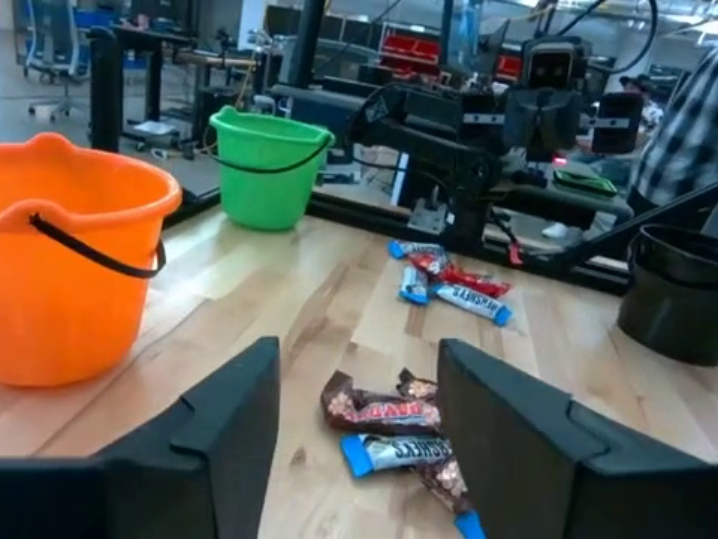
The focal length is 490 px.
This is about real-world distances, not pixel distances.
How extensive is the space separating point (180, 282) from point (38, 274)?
221 mm

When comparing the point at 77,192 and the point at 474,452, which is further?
the point at 77,192

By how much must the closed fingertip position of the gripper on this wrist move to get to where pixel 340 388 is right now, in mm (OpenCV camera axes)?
(-14, 65, 237)

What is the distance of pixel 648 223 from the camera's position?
68.8 cm

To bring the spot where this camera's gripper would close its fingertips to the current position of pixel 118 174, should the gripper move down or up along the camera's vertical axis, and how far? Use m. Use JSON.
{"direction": "up", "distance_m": 0.093}

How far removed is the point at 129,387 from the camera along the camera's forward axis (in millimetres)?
322

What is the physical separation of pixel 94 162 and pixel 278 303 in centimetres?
20.7

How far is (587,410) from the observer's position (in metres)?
0.074

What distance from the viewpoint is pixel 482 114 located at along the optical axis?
0.594 meters

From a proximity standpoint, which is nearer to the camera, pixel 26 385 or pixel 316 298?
pixel 26 385

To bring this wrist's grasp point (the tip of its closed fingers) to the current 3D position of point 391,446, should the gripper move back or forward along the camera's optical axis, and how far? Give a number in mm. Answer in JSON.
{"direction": "forward", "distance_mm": 205}

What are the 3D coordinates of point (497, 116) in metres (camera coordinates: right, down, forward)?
(0.162, -0.182, 0.590)

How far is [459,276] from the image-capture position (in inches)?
24.26

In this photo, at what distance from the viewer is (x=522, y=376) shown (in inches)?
3.45

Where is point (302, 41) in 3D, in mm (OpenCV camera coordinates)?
(-131, -528, 1115)

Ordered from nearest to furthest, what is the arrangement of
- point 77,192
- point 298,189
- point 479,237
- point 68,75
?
1. point 77,192
2. point 298,189
3. point 479,237
4. point 68,75

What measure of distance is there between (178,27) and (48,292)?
425.3 cm

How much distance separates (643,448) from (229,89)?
4.203 meters

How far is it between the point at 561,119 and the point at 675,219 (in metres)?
0.299

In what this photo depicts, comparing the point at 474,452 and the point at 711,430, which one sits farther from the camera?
the point at 711,430

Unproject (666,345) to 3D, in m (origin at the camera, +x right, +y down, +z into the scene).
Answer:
(0.343, 0.085, 0.569)

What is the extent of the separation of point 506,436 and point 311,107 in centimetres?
112.7

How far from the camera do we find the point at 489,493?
0.083 metres

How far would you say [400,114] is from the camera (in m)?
0.755

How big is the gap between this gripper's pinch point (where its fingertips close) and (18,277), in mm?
231

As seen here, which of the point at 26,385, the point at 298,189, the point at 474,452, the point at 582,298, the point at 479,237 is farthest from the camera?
the point at 479,237

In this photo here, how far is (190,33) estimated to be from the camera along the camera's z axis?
3797mm
